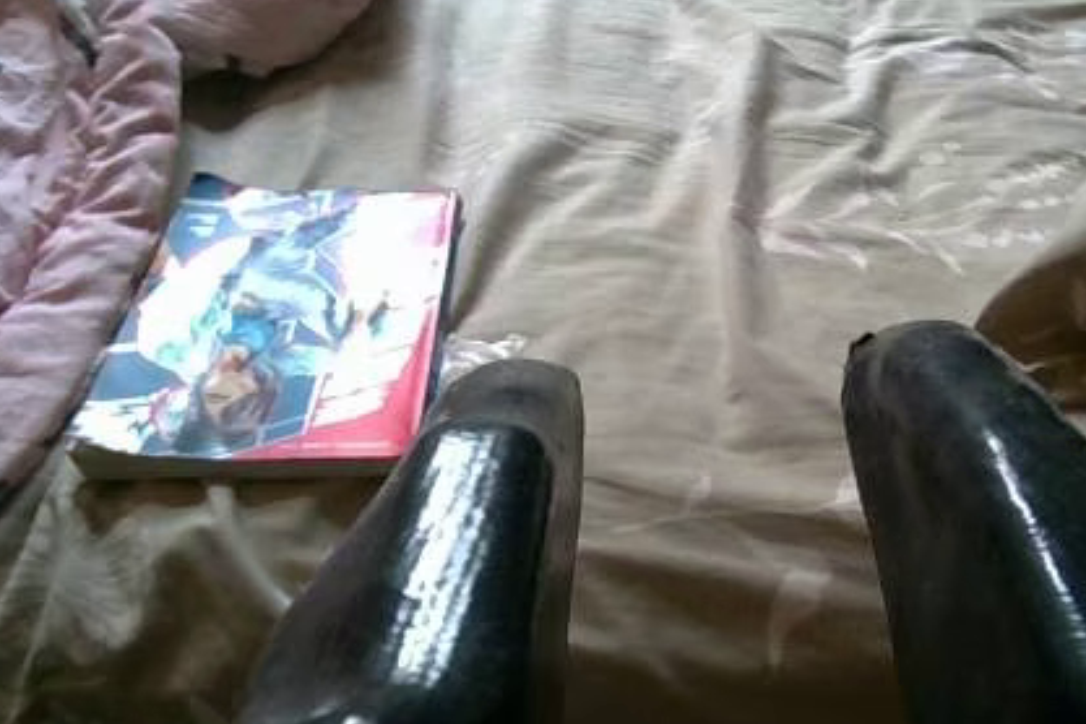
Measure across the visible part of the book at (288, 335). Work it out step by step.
Real size ≈ 15.7 cm
Edge pixels: (120, 324), (439, 345)
Size in pixels = √((439 − 120)² + (345 − 324)²) = 320 px
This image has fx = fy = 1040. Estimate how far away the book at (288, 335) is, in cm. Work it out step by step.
Distance from the camera = focal length × real size ÷ size in pixels = 1040 × 15.7 ÷ 320 = 51.0 cm
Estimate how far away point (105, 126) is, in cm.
60.1
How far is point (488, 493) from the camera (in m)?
0.067
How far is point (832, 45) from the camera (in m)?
0.806
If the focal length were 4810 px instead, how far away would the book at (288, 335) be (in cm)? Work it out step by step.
Distance from the camera = focal length × real size ÷ size in pixels = 4810 × 15.7 ÷ 320 = 236.0 cm
